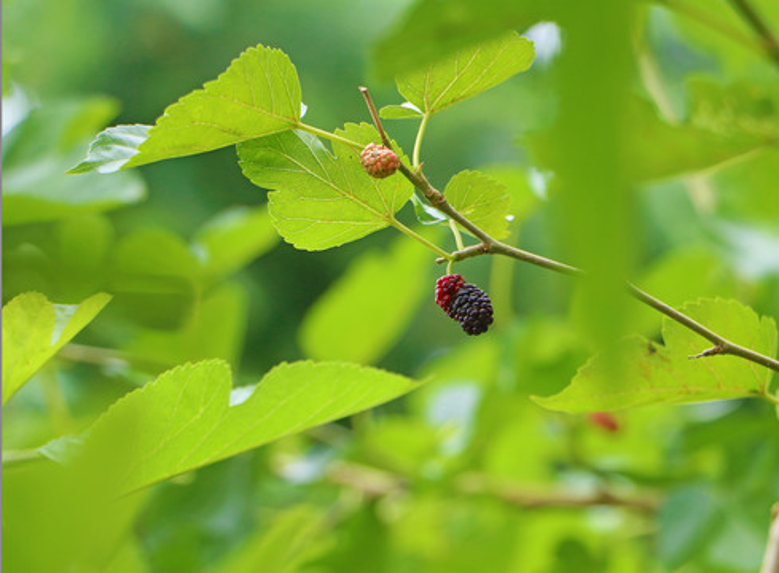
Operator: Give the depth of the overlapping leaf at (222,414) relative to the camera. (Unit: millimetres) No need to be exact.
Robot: 417 millimetres
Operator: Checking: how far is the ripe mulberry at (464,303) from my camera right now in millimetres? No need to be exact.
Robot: 383 millimetres
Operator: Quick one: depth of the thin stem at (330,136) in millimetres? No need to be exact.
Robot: 367 millimetres
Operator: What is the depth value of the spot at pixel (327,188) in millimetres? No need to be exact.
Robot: 382 millimetres
